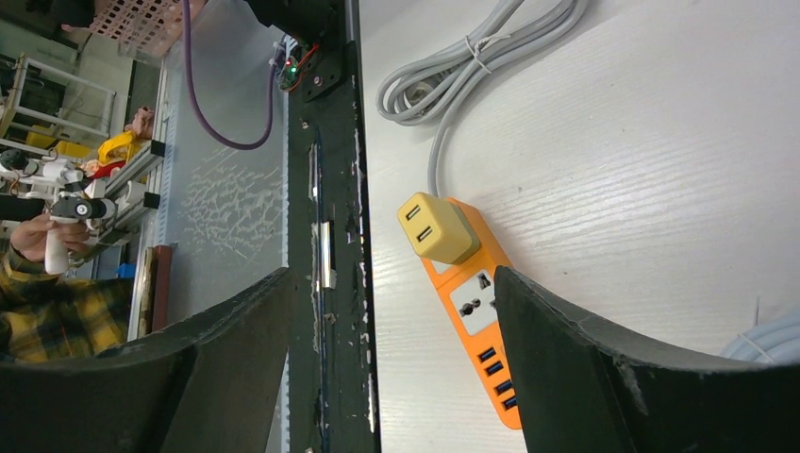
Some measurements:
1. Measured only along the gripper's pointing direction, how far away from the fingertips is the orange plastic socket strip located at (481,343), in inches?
About 1.1 inches.
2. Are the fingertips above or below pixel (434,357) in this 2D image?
The fingertips appear above pixel (434,357) in the 2D image.
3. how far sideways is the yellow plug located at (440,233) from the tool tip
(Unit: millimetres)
Approximately 27 millimetres to the right.
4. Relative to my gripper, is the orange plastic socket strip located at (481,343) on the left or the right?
Should be right.
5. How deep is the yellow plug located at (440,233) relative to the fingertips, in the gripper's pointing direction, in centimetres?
About 7.2 centimetres, forward only.
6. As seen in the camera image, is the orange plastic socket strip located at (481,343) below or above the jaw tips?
In the camera image, the orange plastic socket strip located at (481,343) is below the jaw tips.
